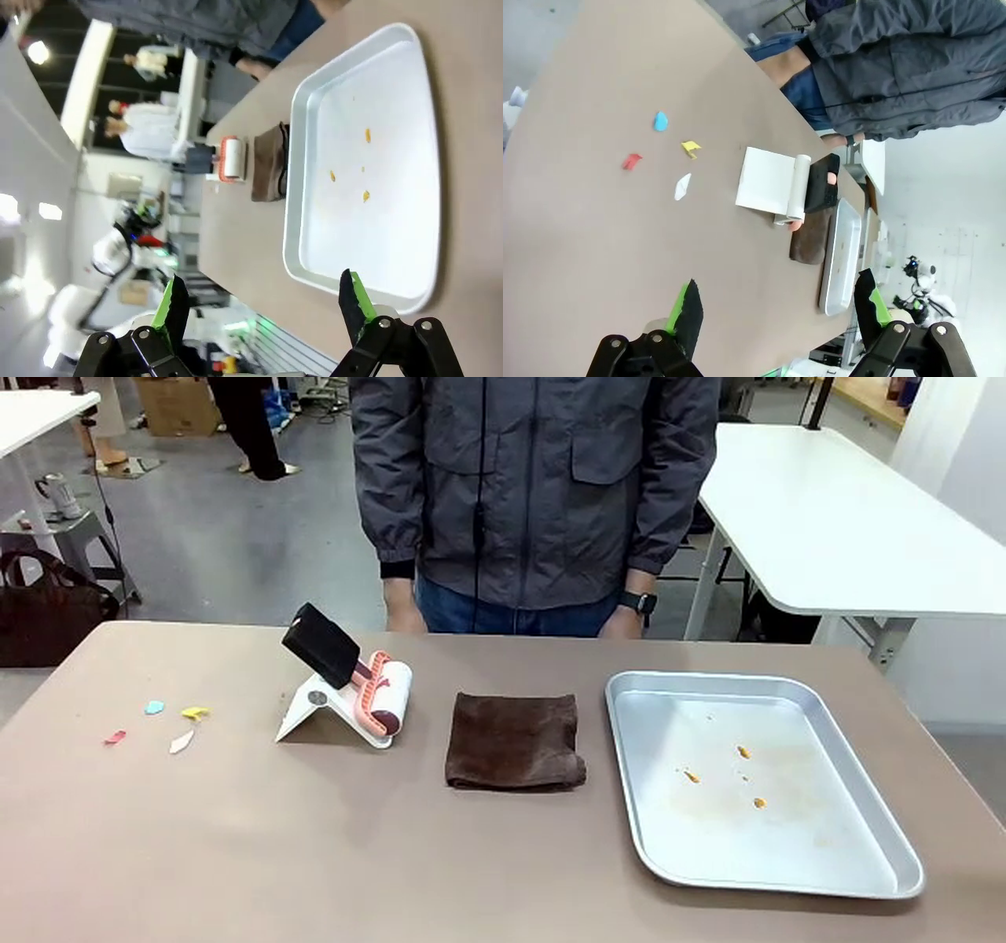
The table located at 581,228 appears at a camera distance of 25 centimeters.
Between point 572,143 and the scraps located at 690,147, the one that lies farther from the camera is the scraps located at 690,147.
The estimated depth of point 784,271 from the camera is 60 centimeters.
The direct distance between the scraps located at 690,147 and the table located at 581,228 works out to 18 centimeters.
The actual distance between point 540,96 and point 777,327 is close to 60 centimeters.
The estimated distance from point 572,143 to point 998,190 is 393 centimeters.
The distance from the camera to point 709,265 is 41 centimeters.
